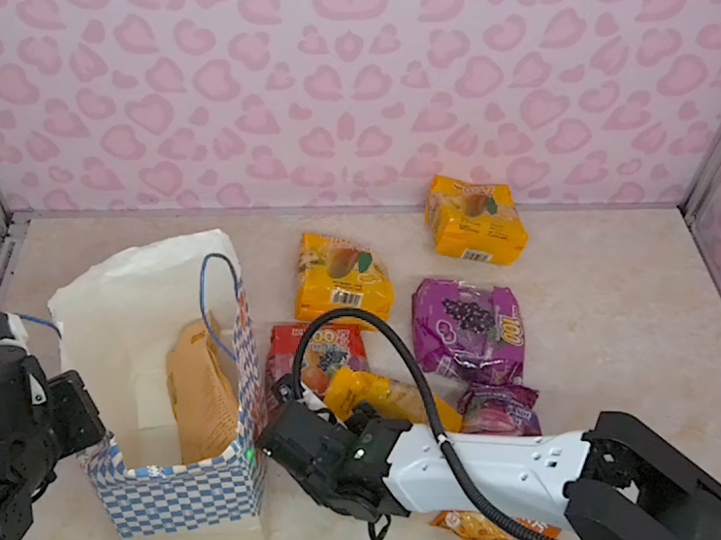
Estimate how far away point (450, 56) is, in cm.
104.5
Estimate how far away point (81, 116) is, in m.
1.11
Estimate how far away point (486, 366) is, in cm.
97.0
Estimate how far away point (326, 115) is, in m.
1.12
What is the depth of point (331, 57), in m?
1.05
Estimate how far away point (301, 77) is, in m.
1.07
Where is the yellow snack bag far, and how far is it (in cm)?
(467, 219), 110.7 cm
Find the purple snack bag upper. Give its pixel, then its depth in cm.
(469, 333), 99.9 cm
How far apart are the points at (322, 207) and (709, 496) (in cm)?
82.7
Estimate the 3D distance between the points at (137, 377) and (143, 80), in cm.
43.2
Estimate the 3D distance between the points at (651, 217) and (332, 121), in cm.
57.6
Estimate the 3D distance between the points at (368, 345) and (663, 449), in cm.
56.8
